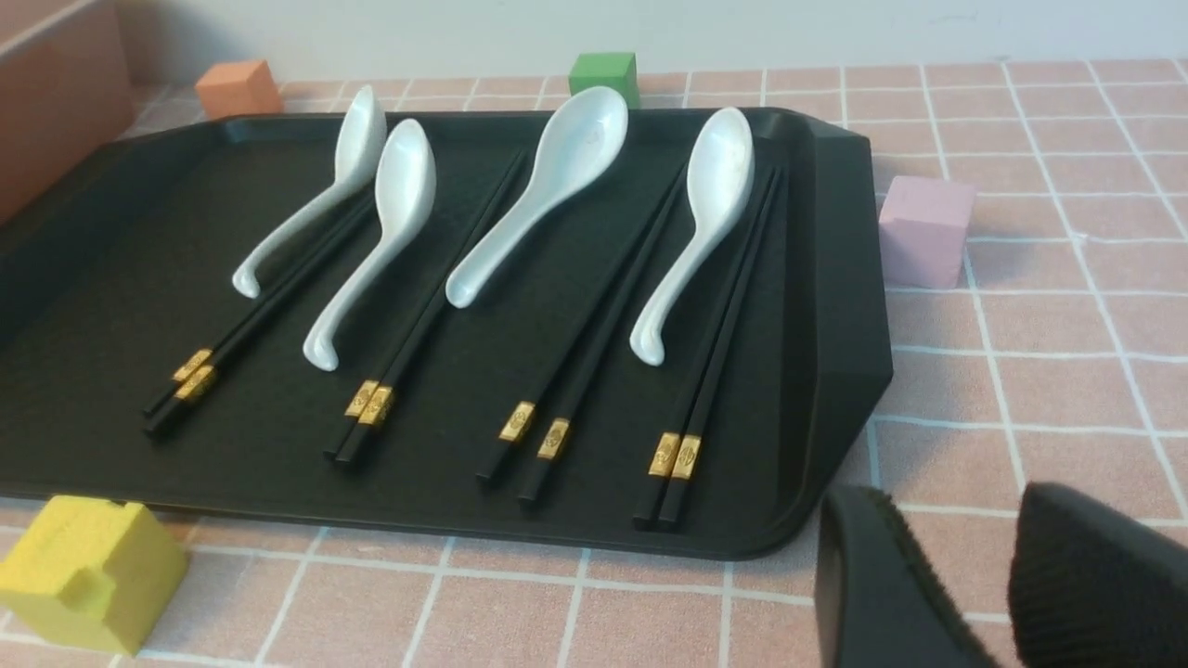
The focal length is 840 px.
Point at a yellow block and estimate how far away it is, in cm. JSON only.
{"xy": [89, 571], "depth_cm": 24.8}
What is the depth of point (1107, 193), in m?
0.41
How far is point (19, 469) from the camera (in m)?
0.33
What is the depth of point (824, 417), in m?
0.28
